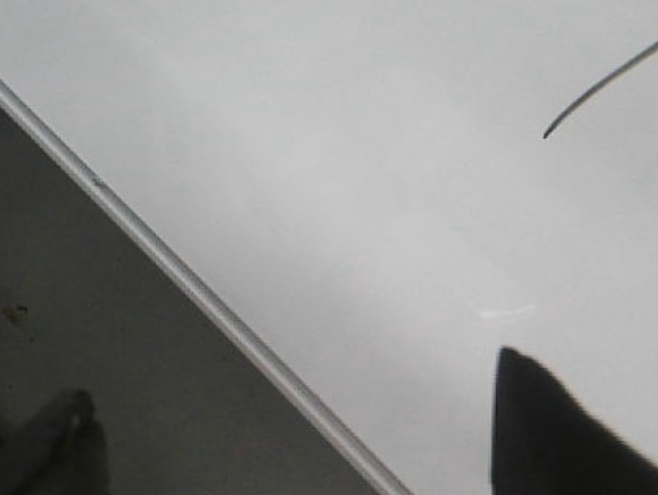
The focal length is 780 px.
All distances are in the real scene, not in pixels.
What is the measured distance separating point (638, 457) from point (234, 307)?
1.267 feet

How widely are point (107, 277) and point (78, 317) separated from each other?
7.2cm

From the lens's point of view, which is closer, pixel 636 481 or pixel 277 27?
pixel 636 481

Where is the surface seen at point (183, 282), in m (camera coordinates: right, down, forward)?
(-0.090, 0.022, 0.480)

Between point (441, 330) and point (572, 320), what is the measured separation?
0.215 ft

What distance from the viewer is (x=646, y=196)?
0.311m

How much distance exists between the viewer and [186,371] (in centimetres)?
113.1

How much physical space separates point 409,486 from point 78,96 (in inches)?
11.93

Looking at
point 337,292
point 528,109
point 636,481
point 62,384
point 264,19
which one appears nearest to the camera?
point 636,481

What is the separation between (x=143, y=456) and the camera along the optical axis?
1.086m

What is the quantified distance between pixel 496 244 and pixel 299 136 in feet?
0.370

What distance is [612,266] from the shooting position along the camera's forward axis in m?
0.328

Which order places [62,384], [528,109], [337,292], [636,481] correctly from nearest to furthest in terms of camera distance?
[636,481], [528,109], [337,292], [62,384]

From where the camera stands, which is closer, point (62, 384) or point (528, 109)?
point (528, 109)

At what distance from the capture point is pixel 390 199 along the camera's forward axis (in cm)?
37.8

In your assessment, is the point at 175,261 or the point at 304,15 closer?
the point at 304,15

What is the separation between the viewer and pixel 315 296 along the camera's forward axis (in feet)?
1.400

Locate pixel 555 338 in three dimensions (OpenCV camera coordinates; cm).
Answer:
(10.0, 4.0, 35.4)

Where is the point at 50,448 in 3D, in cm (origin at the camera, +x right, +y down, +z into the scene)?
(-3.3, 2.4, 9.2)

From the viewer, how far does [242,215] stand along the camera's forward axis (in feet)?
1.432

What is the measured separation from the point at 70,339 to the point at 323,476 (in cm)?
41.3

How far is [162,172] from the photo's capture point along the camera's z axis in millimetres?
462

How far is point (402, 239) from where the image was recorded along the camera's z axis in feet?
1.251
